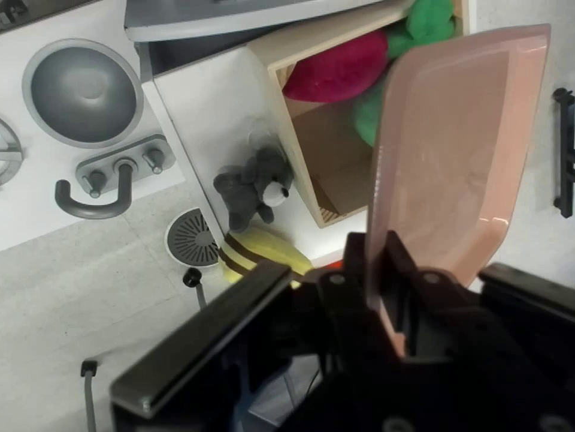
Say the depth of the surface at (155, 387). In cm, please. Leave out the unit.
8.1
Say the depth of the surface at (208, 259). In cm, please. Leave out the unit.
140.1
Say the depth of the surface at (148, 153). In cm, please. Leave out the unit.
69.2
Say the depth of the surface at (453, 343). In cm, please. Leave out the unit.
10.0
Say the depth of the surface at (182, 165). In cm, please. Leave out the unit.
33.9
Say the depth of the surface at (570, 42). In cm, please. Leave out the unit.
135.6
